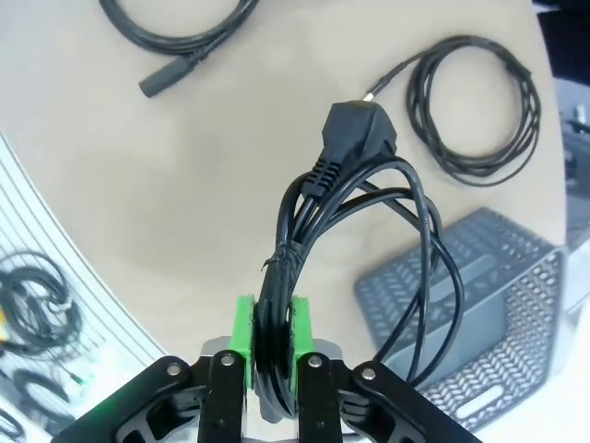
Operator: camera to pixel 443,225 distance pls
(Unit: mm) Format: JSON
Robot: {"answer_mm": 368}
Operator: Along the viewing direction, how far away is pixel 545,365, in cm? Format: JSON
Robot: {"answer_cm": 36.8}
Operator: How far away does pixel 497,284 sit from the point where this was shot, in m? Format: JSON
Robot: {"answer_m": 0.260}
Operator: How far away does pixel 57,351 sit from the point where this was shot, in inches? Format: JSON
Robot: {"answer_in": 21.2}
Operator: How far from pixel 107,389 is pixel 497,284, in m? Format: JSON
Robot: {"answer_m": 0.692}
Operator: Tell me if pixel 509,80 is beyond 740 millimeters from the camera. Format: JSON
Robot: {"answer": false}
